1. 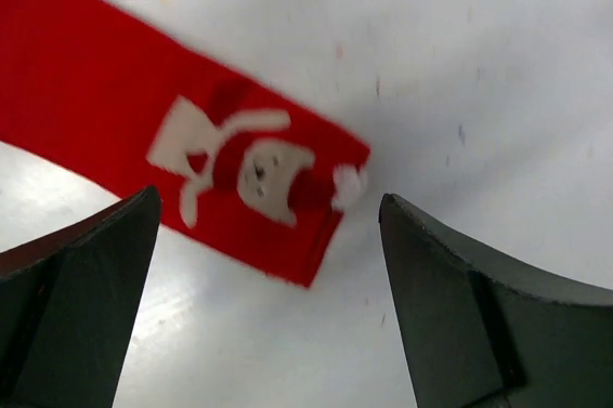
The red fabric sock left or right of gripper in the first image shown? Left
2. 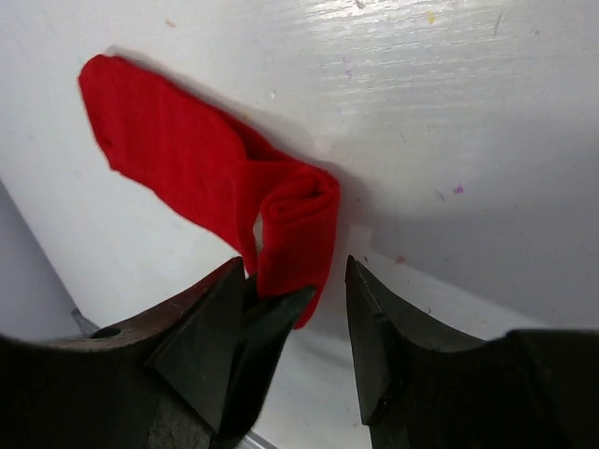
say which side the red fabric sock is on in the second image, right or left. Left
